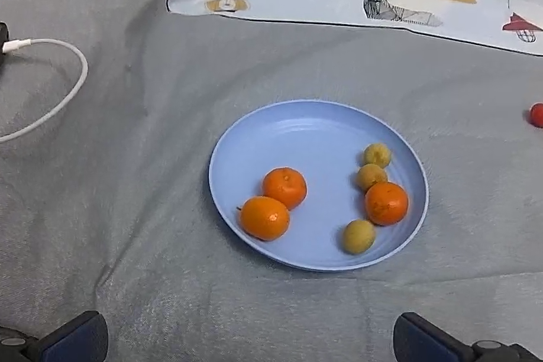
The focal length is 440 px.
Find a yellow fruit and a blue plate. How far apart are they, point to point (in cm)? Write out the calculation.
Yellow fruit: at (359, 232), depth ≈ 35.3 cm
Blue plate: at (320, 138), depth ≈ 43.3 cm
Difference across the image ≈ 9.1 cm
Depth difference = 43.3 - 35.3 = 8.0 cm
Straight-line distance = √(difference across the image² + depth difference²) = √(9.1² + 8.0²) = 12.1 cm
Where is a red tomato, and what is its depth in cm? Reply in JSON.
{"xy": [540, 114], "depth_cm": 45.3}
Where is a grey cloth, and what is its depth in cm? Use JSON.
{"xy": [93, 210], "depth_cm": 35.5}
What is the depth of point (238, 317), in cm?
32.8
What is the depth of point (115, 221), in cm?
37.5
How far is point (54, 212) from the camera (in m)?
0.310
